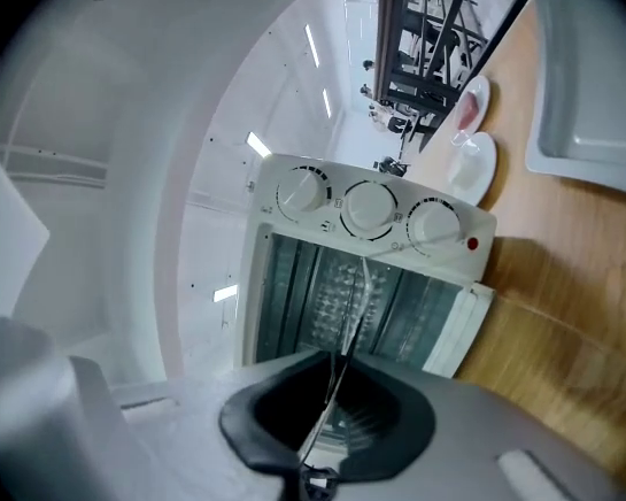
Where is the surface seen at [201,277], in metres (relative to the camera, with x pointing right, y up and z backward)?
(-2.056, -0.456, -2.921)

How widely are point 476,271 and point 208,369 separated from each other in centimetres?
382.7

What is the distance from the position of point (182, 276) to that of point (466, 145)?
3.408 m

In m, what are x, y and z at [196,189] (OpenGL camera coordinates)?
(-1.868, 1.006, -2.515)

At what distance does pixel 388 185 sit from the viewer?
5.67 inches

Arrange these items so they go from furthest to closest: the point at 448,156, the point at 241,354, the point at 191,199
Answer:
the point at 191,199 → the point at 448,156 → the point at 241,354

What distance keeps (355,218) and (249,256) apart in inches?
4.47

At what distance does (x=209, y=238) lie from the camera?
2980mm

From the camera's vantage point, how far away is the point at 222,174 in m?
2.905

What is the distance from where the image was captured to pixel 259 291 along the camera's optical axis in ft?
0.619

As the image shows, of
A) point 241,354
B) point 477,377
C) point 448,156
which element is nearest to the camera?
point 477,377

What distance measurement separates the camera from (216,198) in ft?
9.641

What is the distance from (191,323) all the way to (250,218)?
361.6cm

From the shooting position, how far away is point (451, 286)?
15.2 centimetres

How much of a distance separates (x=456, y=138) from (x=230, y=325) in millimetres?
4556

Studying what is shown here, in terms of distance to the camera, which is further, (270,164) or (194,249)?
(194,249)

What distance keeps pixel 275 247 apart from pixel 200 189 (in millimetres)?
3157

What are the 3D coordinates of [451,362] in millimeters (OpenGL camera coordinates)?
(140, -112, -121)

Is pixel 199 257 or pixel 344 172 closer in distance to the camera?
pixel 344 172

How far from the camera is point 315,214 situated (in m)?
0.160

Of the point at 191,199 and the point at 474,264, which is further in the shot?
the point at 191,199

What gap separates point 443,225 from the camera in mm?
126

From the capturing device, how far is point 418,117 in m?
1.126
